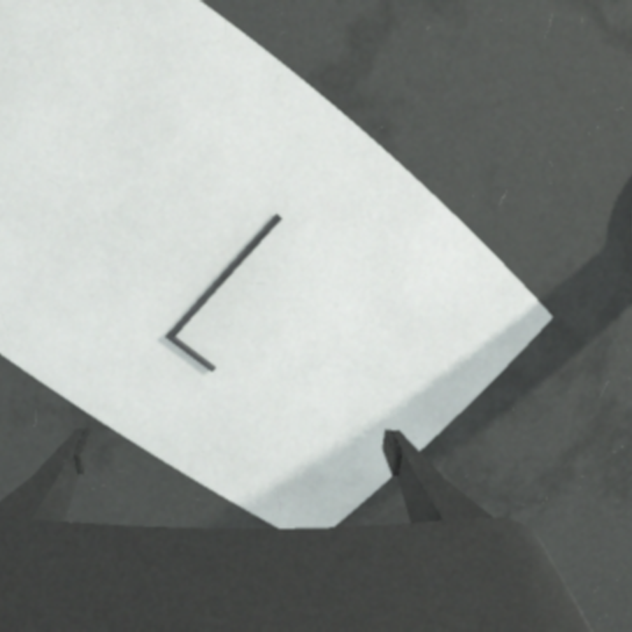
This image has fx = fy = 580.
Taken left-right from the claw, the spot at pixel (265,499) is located 1.6 centimetres to the right.
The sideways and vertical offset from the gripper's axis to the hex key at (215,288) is 1.1 centimetres to the left and 1.3 centimetres up.
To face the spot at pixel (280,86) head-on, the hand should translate 1.8 centimetres to the right and 10.8 centimetres up.
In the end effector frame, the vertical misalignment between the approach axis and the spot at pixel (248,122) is 9.2 centimetres up.
